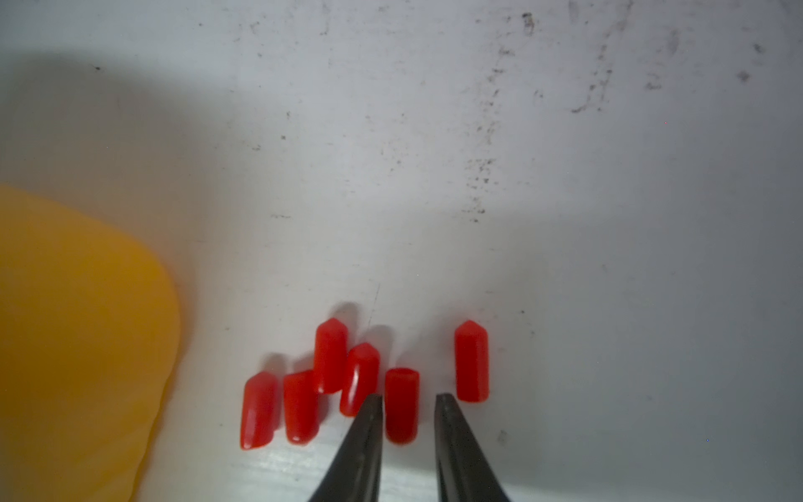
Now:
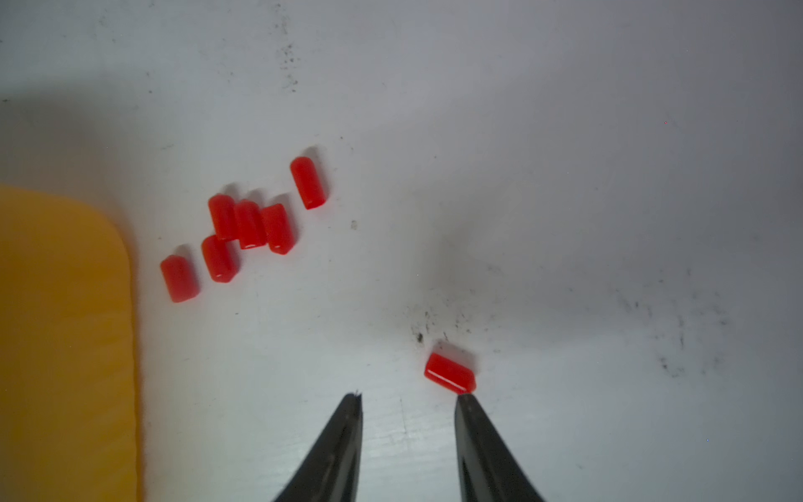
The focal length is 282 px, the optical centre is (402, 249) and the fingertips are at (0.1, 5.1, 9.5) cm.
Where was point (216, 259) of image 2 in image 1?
[299, 409]
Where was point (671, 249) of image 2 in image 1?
out of view
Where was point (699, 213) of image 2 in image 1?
out of view
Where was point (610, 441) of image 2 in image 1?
out of view
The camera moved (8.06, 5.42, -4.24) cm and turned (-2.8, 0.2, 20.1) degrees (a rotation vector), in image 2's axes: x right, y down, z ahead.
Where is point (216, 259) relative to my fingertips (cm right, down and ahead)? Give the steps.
Match in image 1: (299, 409)
Lens distortion: small
With the camera's turn undone = (299, 409) rotated by (2.8, -0.2, -20.1) degrees = (358, 416)
Disparity in y = 416 − 259 = 157 px
Pixels from centre = 416 − 249 = 167 px
Depth = (focal length × move down − pixels from centre × move ahead) / disparity = (282 × 5.42 − 167 × (-4.24)) / 157 = (1528.44 − (-708.08)) / 157 = 2236.52 / 157 = 14.2 cm
Right of the camera = (x − centre x) × depth / focal length = (216 − 402) × 14.2 / 282 = -9.4 cm
Down from the camera = (y − centre y) × depth / focal length = (259 − 249) × 14.2 / 282 = 0.5 cm
From the fingertips = (right, down, depth) − fingertips = (-9.4, 0.5, 14.2) − (0.1, 5.1, 9.5) = (-9.5, -4.6, 4.7) cm
Between the fingers? no
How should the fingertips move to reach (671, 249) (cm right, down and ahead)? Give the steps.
Match in image 1: out of view, so can't triangulate
Estimated depth ≈ 13.1 cm
Right of the camera = (x − centre x) × depth / focal length = (671 − 402) × 13.1 / 282 = 12.5 cm
Down from the camera = (y − centre y) × depth / focal length = (249 − 249) × 13.1 / 282 = 0.0 cm
From the fingertips = (right, down, depth) − fingertips = (12.5, 0.0, 13.1) − (0.1, 5.1, 9.5) = (12.4, -5.1, 3.6) cm
Between the fingers? no
